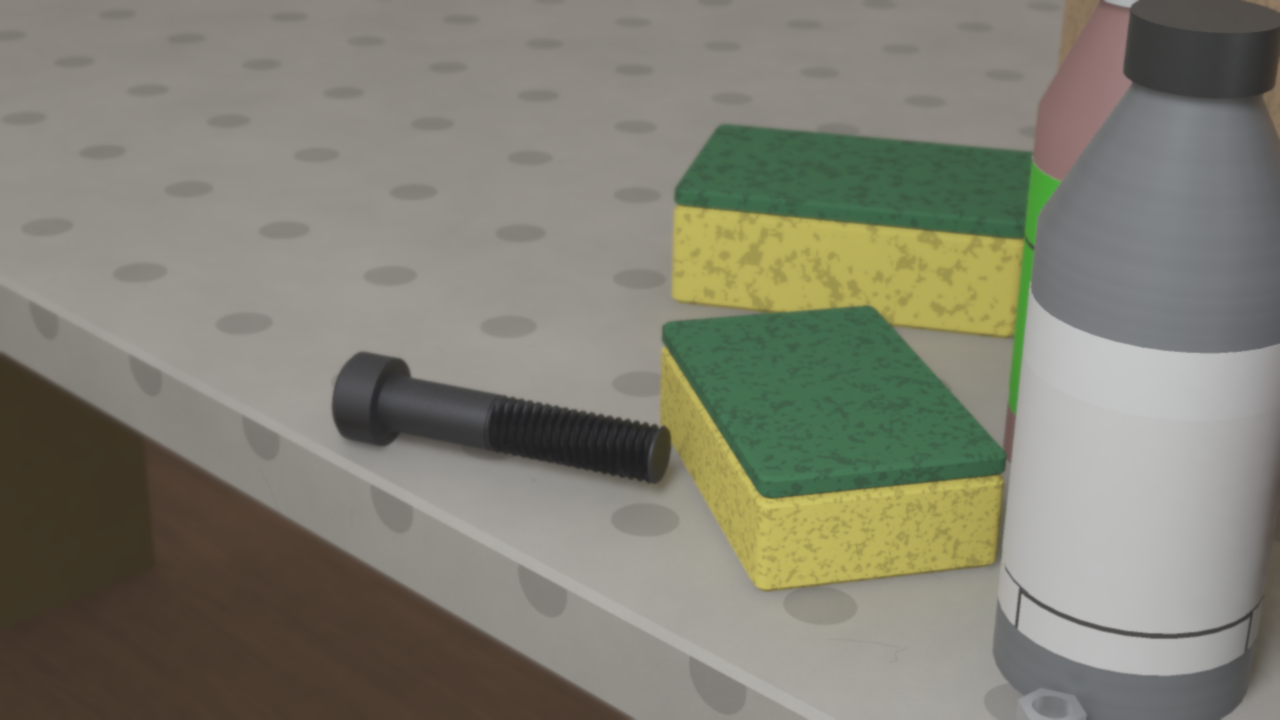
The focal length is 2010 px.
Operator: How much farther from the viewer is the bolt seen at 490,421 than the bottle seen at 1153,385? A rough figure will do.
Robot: 131 millimeters
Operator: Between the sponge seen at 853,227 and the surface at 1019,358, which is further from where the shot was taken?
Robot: the sponge seen at 853,227
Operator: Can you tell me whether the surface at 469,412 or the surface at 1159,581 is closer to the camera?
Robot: the surface at 1159,581
